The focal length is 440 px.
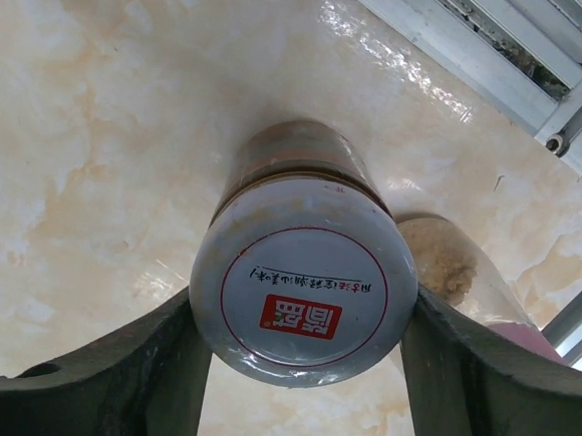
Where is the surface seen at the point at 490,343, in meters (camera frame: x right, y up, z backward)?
(0.041, -0.026, -0.086)

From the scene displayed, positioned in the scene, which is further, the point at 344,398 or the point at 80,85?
the point at 344,398

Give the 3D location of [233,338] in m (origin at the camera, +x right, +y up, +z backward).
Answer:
(-0.015, -0.033, -0.118)

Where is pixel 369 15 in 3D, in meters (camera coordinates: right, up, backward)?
(0.032, 0.083, -0.176)

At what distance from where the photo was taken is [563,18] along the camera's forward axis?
214mm

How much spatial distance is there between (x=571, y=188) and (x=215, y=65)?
0.586 ft

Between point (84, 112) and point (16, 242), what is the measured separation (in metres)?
0.075

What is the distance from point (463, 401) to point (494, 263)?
0.524 ft

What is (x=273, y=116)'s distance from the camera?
0.630 feet

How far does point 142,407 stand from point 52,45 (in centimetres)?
15.9

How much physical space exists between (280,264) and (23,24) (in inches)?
5.91

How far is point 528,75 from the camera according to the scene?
20.5 centimetres

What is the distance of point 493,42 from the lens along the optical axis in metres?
0.203

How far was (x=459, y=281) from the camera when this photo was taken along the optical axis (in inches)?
8.26

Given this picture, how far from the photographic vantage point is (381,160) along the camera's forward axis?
7.87 inches

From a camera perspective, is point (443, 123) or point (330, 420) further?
point (330, 420)

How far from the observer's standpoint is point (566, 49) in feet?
0.673

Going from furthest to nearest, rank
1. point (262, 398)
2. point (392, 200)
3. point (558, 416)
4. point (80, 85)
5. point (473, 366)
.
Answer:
point (262, 398), point (392, 200), point (80, 85), point (473, 366), point (558, 416)

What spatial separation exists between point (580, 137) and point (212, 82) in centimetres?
18.5

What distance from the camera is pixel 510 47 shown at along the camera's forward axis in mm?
203

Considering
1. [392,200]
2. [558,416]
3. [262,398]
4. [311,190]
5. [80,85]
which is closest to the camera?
[558,416]

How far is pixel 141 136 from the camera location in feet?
0.641

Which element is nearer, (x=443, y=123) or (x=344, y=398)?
(x=443, y=123)
